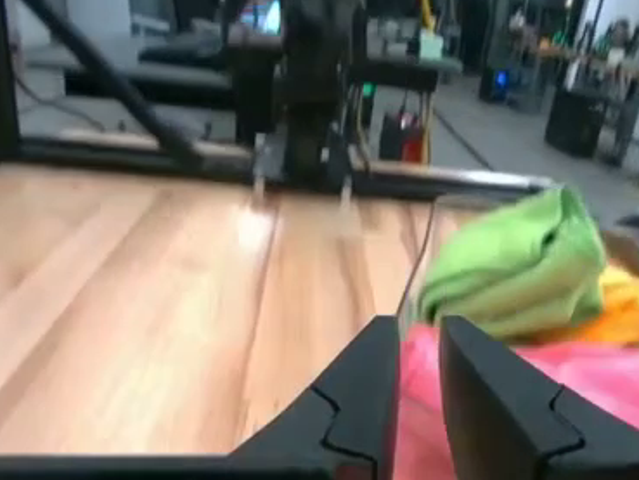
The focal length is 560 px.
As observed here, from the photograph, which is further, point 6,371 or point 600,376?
point 6,371

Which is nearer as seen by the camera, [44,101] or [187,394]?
[187,394]

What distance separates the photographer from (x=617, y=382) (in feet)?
0.734

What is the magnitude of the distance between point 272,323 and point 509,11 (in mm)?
5188

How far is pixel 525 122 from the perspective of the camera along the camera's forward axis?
5.121m

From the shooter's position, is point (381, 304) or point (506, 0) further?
point (506, 0)

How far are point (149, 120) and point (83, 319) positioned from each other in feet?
1.113

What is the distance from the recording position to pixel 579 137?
4263 mm

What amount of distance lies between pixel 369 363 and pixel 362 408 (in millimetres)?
14

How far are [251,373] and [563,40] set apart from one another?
5.282 meters

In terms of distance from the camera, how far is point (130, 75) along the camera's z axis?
108.4 centimetres

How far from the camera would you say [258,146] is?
790mm

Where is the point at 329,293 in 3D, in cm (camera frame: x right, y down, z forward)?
(1.0, 4.6, 47.9)

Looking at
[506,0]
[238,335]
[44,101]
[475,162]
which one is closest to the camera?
[238,335]

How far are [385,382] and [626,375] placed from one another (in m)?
0.196

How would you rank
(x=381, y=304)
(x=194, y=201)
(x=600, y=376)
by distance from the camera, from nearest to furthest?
(x=600, y=376) < (x=381, y=304) < (x=194, y=201)

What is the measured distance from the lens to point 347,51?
522 millimetres

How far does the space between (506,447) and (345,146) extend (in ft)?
2.190

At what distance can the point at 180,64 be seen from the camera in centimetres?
114.7

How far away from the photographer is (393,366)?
3.23 inches

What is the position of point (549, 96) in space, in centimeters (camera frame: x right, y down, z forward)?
(215.1, -134.0, 505.1)

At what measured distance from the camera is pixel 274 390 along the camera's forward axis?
35.9cm

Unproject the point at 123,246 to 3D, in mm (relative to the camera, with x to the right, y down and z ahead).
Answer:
(-175, 6, 528)
